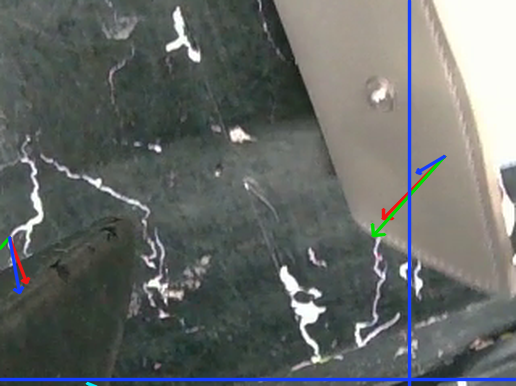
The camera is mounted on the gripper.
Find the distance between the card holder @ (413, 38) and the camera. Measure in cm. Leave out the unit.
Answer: 13.2
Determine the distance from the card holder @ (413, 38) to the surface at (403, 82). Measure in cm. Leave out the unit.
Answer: 1.3
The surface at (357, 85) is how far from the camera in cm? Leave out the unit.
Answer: 16.2
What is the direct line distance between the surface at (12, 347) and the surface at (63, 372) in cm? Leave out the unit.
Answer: 1.9
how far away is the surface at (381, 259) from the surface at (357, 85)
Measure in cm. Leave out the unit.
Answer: 9.8
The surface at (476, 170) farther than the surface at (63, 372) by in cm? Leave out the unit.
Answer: 2.4
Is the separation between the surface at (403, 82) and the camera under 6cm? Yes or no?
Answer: no
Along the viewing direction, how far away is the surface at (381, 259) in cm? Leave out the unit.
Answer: 24.5
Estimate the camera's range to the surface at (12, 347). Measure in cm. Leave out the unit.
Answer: 10.1
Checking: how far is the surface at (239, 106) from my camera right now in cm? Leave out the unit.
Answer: 21.5
